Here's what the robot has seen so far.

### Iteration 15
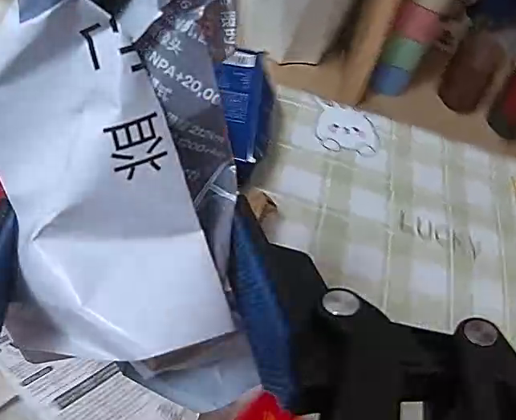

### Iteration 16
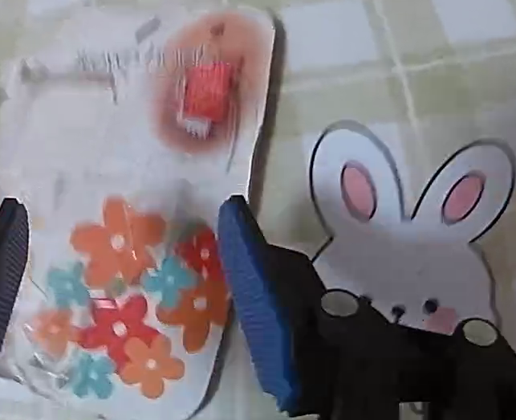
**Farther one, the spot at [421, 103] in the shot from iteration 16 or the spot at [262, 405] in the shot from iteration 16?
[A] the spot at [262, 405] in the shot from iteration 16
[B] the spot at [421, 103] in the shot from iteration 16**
[B] the spot at [421, 103] in the shot from iteration 16

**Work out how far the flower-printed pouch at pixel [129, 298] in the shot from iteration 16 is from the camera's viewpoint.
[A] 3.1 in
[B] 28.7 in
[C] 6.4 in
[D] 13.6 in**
[C] 6.4 in

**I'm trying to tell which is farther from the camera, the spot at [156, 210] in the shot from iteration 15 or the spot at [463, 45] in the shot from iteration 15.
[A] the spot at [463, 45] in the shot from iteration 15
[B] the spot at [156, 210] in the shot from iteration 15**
[A] the spot at [463, 45] in the shot from iteration 15

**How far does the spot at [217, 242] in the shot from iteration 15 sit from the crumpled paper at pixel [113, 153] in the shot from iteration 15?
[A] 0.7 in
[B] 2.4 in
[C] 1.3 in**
[C] 1.3 in

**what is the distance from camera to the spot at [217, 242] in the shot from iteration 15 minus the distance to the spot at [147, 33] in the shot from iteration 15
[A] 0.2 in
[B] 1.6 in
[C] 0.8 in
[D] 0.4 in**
[C] 0.8 in

